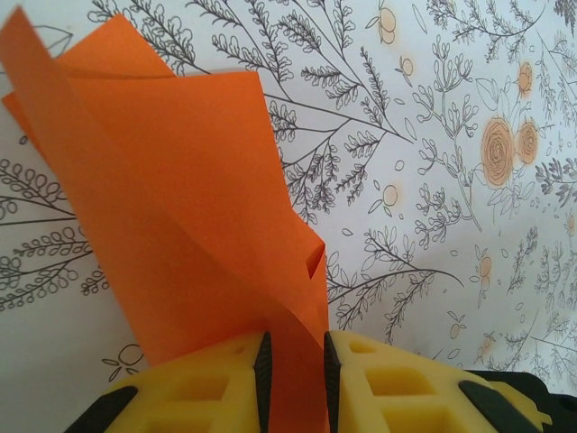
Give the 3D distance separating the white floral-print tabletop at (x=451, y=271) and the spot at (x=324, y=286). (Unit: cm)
8.7
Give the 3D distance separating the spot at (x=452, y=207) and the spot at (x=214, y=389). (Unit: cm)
14.7
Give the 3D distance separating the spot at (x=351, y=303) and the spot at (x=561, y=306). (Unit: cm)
24.0
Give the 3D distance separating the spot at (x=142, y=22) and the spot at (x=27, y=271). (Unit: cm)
6.5
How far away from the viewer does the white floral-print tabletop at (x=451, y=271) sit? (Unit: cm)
17.7
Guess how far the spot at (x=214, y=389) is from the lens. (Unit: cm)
7.0
